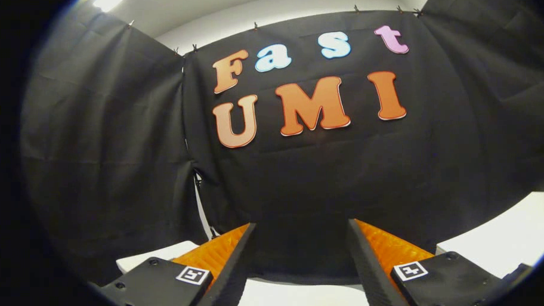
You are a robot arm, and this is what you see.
What's the range from the camera to the surface at (415, 135)?
(1) 1318mm
(2) 852mm
(2)
Give me the depth of the surface at (338, 245).
(1) 4829mm
(2) 1034mm
(3) 10433mm
(4) 2235mm
(2)
What's the distance from my viewpoint to the surface at (300, 198)?
(1) 1114mm
(2) 1648mm
(1)
600mm: is the surface at (148, 70) farther than that from the camera?
(1) Yes
(2) No
(1)
Could you estimate how far the surface at (211, 143) is from the camera?
(1) 5501mm
(2) 2772mm
(3) 1397mm
(3)
Can you estimate how far the surface at (265, 253) is from the surface at (225, 62)?
(1) 1060mm
(2) 1679mm
(2)
Not the pixel distance, the real one: how far is the surface at (148, 70) from the surface at (211, 143)?
(1) 815mm
(2) 89mm
(3) 390mm
(4) 186mm
(1)
The surface at (265, 253) — depth?
(1) 349mm
(2) 668mm
(3) 2444mm
(4) 1278mm
(4)
